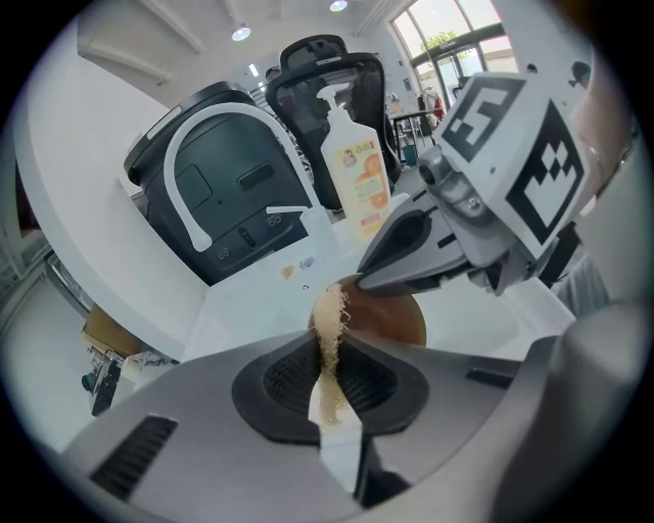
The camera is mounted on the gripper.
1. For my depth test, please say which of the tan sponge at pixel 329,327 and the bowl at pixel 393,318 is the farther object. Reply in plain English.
Between the tan sponge at pixel 329,327 and the bowl at pixel 393,318, the greater distance from the camera belongs to the bowl.
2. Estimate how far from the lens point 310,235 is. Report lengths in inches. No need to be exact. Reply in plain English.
The z-distance from the camera to point 310,235 is 13 inches.
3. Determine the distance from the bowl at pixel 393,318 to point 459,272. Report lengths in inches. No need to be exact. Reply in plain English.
As the crow flies, the bowl at pixel 393,318 to point 459,272 is 3 inches.
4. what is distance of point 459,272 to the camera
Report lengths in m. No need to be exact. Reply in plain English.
Point 459,272 is at a depth of 0.09 meters.
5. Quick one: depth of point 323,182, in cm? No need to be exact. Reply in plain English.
Measured from the camera, point 323,182 is 71 centimeters away.
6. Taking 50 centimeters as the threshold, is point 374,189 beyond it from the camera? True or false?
False
